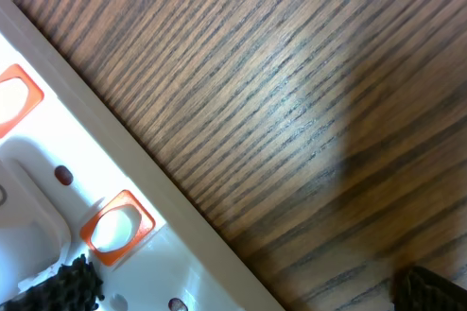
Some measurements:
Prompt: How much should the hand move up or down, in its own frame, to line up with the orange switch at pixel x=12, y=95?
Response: The gripper should go 5.2 centimetres up.

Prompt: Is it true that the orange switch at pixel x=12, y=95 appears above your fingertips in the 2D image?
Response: Yes.

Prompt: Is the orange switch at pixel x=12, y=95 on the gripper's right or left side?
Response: From what I can see, left.

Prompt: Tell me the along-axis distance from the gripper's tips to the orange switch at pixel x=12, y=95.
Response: Still 2.6 centimetres.

